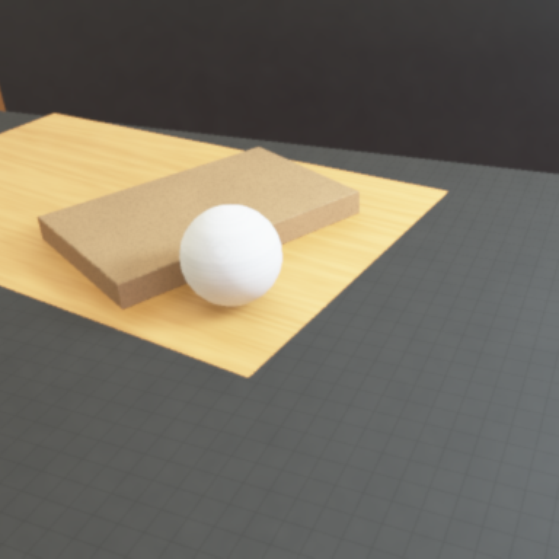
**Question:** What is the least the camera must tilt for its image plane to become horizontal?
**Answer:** 59 deg

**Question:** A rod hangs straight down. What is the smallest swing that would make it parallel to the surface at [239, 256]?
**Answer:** 26 deg

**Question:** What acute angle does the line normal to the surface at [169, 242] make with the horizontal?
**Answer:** 90 deg

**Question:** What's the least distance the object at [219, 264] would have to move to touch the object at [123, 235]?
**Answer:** 0.3 inches

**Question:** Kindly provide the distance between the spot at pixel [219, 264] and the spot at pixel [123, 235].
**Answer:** 5.0 inches

